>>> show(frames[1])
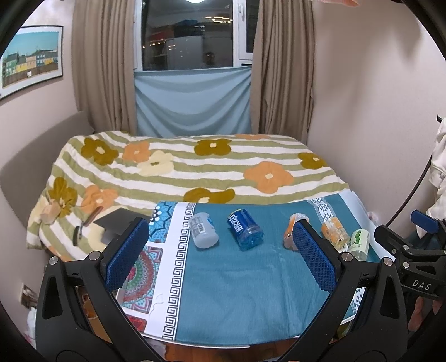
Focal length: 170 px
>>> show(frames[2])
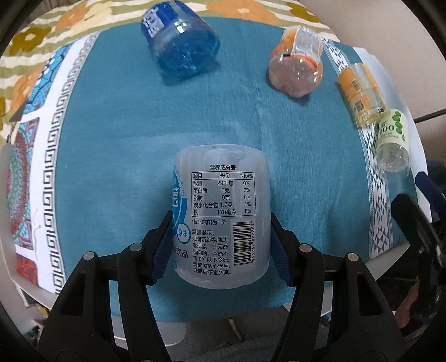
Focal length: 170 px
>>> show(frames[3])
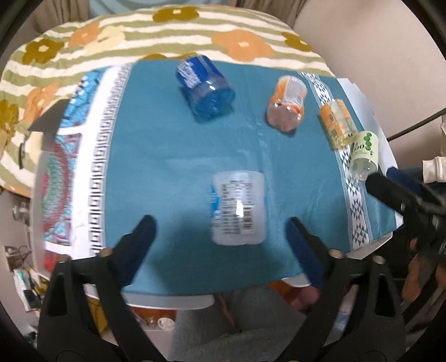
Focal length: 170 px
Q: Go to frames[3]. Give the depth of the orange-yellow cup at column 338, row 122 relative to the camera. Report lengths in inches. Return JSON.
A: {"result_in": 9.6}
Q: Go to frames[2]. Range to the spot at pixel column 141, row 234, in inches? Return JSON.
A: {"result_in": 5.0}
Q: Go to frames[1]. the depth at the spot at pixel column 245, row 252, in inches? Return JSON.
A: {"result_in": 15.2}
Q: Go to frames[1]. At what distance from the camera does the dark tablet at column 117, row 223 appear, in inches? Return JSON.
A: {"result_in": 22.7}
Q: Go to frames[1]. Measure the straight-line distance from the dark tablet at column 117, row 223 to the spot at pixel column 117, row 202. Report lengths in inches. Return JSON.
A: {"result_in": 9.4}
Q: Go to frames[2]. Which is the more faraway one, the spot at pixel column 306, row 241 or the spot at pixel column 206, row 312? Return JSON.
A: {"result": "spot at pixel column 306, row 241"}
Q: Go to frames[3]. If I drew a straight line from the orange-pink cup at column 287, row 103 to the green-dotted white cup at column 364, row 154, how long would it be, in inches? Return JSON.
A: {"result_in": 7.0}
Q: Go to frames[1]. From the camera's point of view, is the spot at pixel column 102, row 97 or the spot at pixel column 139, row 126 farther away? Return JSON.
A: {"result": "spot at pixel column 139, row 126"}
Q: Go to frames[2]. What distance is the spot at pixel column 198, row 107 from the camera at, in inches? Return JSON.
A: {"result_in": 6.1}
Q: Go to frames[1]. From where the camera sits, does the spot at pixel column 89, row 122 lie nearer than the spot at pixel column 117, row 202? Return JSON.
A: {"result": false}
